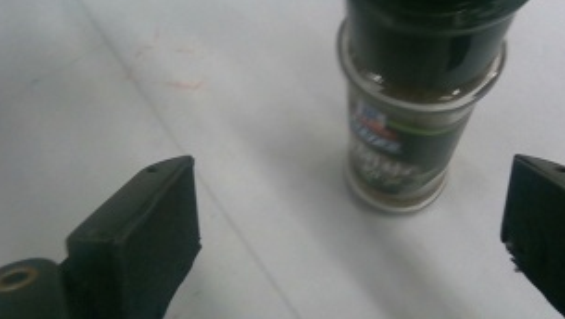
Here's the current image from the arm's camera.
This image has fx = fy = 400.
- Depth reading at pixel <95, 99>? I need it in centimetres.
- 21.2 cm.
- Depth-wise, which is further back, pixel <549, 69> or pixel <445, 273>?
- Pixel <549, 69>.
- In this picture, how far from the camera is pixel <60, 217>? I need it in centimetres.
- 18.3 cm.
